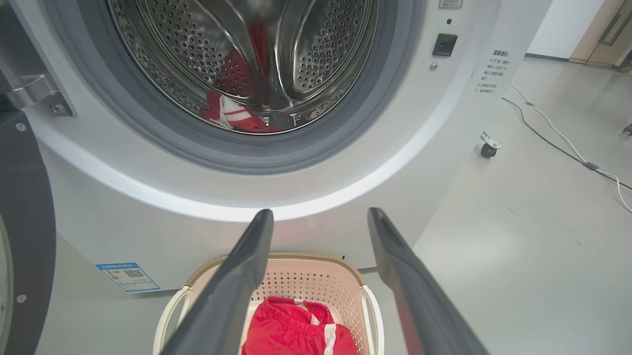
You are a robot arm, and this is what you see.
Q1. the depth at the point at column 460, row 263? Reply in plain English.
A1. Approximately 55.2 cm.

Q2. Estimate, in the real 3D scene, the distance from the point at column 82, row 13 to the point at column 553, row 124. Reply in plain English.
A2. Looks like 174.0 cm.

Q3. Q: distance between the point at column 460, row 263 and the point at column 133, row 189? Reply in plain English.
A3. Roughly 64.0 cm in a straight line.

Q4. Please estimate how far the point at column 459, row 140 lies from the point at column 363, row 167. Reply in plain English.
A4. Approximately 12.2 cm.

